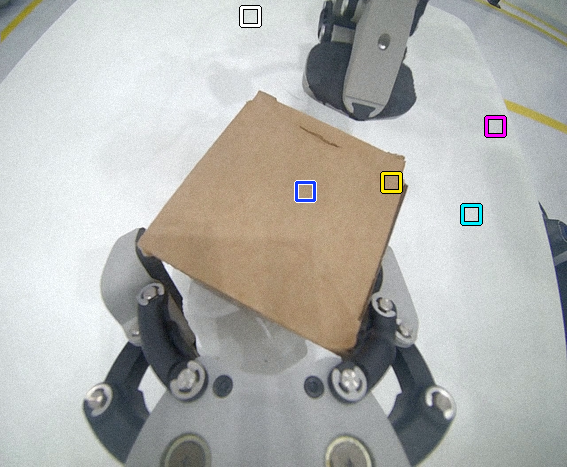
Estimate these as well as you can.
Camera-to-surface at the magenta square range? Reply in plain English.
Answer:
The camera is 9.9 inches from the surface at the magenta square.
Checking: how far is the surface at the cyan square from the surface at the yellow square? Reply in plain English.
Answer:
Around 6.9 inches, point to point.
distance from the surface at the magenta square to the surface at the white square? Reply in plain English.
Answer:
About 13.5 inches apart.
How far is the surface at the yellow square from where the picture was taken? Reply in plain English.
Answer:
Roughly 3.7 inches from the viewpoint.
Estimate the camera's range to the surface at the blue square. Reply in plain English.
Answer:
3.4 inches from the camera.
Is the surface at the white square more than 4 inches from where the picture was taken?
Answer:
Yes.
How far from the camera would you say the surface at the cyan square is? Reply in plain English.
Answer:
Around 7.8 inches.
